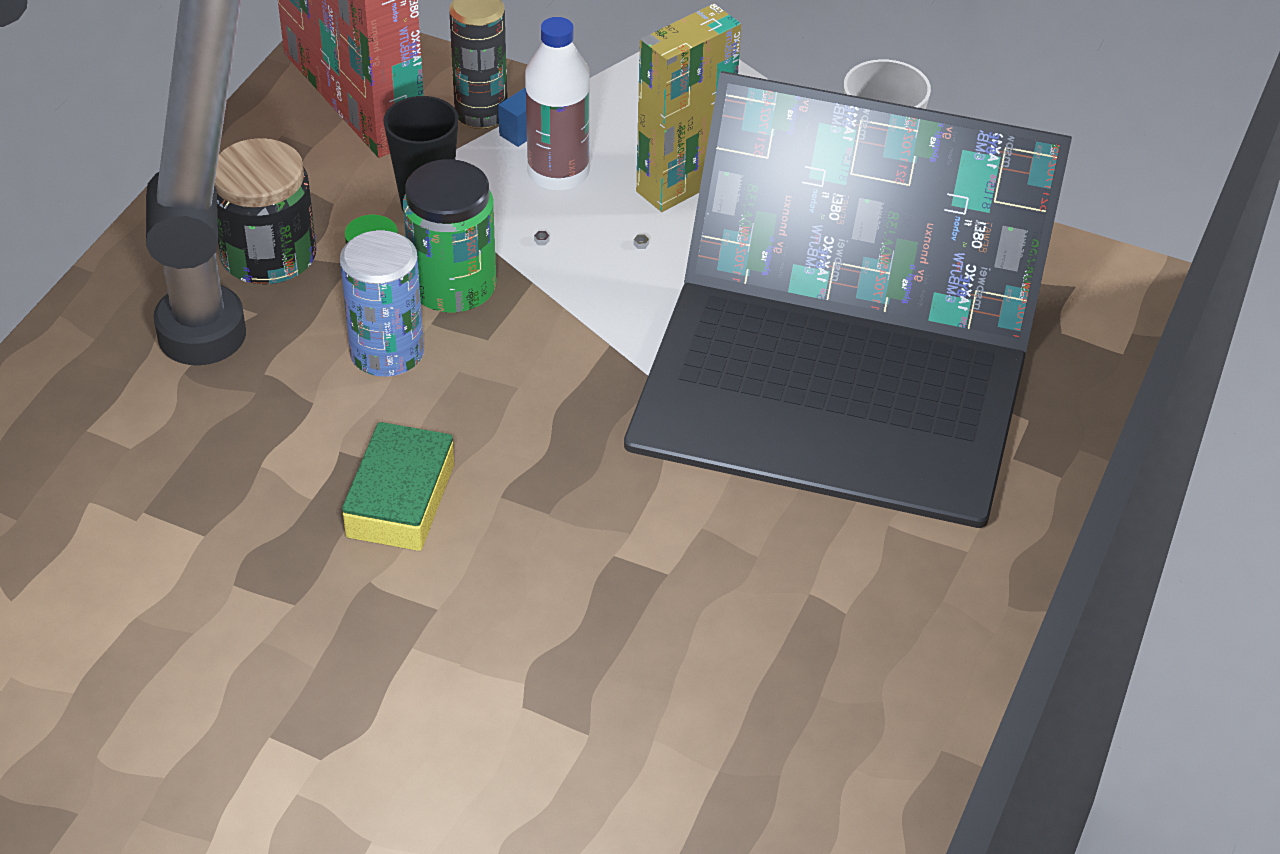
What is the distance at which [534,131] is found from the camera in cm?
211.3

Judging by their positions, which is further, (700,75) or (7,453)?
(700,75)

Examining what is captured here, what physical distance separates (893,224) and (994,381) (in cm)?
16.8

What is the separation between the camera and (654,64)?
2.021 metres

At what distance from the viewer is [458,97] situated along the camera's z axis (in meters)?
2.194

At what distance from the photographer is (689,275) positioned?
80.69 inches

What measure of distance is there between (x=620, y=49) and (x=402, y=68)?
5.474 ft

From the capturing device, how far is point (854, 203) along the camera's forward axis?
2.002 metres

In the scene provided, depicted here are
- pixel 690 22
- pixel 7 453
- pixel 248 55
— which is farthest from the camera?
pixel 248 55

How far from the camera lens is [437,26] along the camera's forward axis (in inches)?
149.18

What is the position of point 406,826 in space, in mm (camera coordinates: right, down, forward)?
(-174, 297, 1658)

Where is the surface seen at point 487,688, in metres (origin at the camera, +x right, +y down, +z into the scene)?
(-0.120, 0.205, 1.747)

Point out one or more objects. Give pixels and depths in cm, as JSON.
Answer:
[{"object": "sponge", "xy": [398, 486], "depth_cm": 183.9}, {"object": "jar", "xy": [451, 234], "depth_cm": 195.8}]

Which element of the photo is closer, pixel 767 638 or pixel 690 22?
pixel 767 638

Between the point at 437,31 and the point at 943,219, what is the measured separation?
1955 mm

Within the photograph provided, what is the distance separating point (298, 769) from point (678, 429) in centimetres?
45.4

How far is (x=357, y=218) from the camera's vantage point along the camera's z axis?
2091mm

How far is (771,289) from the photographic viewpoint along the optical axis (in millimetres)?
2036
